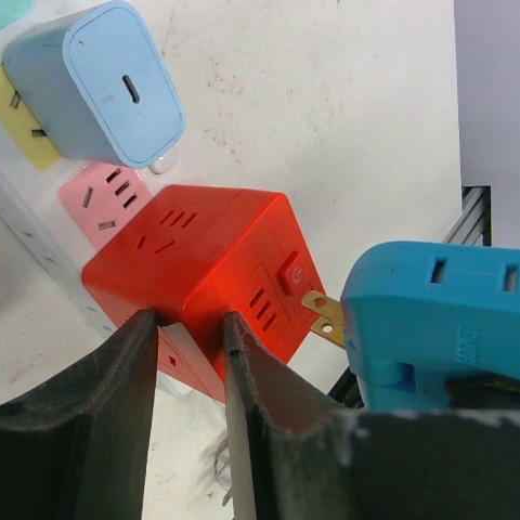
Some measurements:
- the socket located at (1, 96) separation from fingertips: 9.2 centimeters
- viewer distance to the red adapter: 14.7 centimeters
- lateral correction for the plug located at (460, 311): Right 5.5 centimeters
